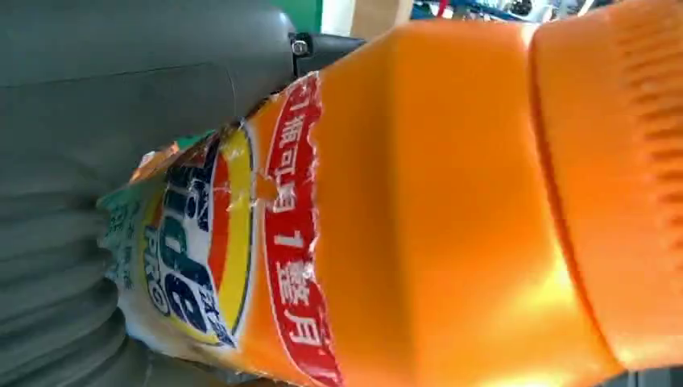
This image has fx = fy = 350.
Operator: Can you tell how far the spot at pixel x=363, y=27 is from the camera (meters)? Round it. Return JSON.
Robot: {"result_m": 0.91}
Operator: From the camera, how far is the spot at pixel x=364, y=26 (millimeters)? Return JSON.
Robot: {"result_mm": 904}
